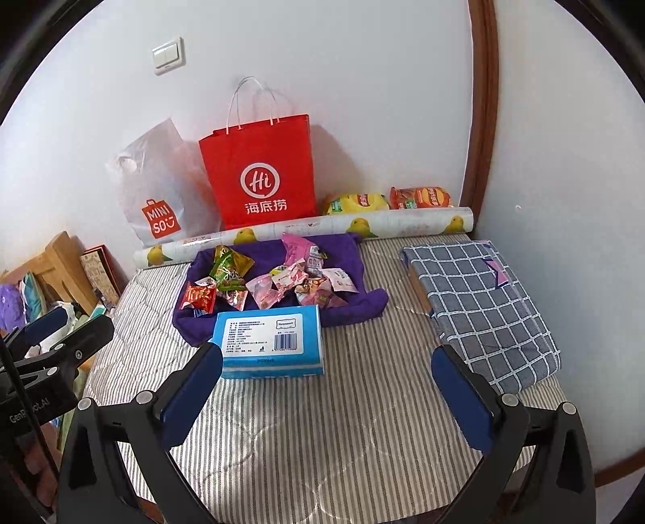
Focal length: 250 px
(1) From where the camera is, is the folded checked cloth at (480, 298) the more distant one compared to the blue tissue pack at (270, 342)?
Solution: Yes.
(2) Can you measure the blue tissue pack at (270, 342) to the folded checked cloth at (480, 298) in inches?
Solution: 14.1 in.
(3) Tell me the distance between the point at (224, 217) and the point at (134, 379). Use inches.
Solution: 16.1 in.
(4) Compute the depth of the point at (227, 204) in camera coordinates. Use inches.
Solution: 20.4 in.
(5) How far does the point at (256, 304) lie from the point of view of this shot in inches?
Solution: 17.2 in.
